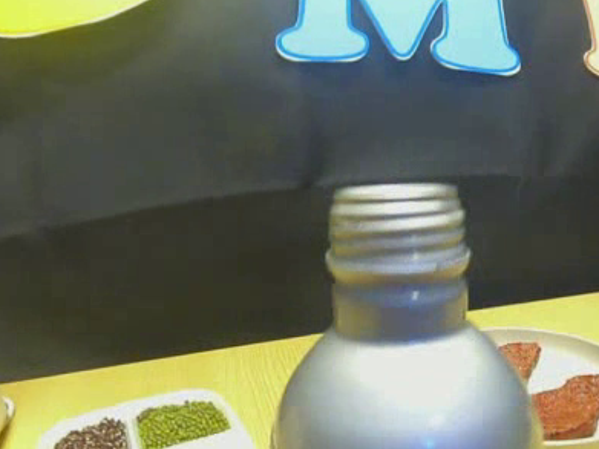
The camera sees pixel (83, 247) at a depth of 52.8 cm.
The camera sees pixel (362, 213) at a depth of 9.1 cm.
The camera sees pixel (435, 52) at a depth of 64.9 cm.
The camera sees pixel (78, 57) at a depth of 51.5 cm.
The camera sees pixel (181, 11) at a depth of 54.7 cm.
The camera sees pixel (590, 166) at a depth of 71.7 cm.
